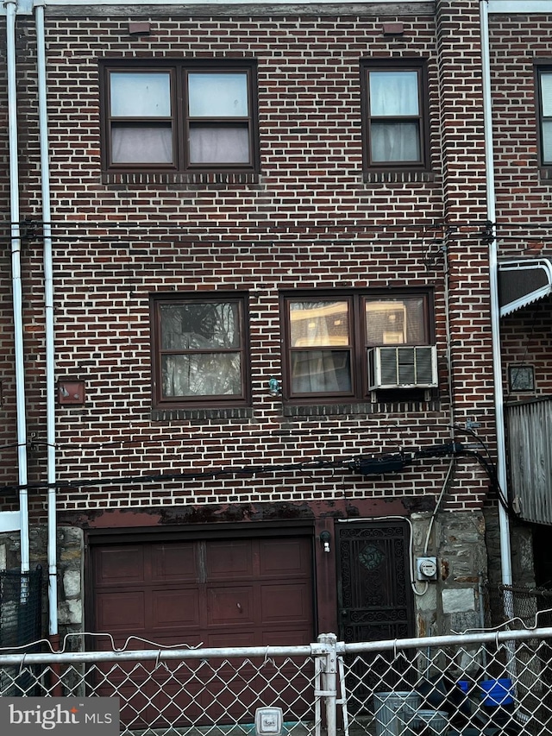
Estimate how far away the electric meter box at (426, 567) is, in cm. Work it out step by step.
Edges: (426, 556), (426, 581)
Real size ≈ 29.6 cm
Size in pixels = 581 − 556 = 25 px
Focal length ≈ 920 px
Depth = focal length × real size ÷ size in pixels = 920 × 29.6 ÷ 25 = 1089.3 cm
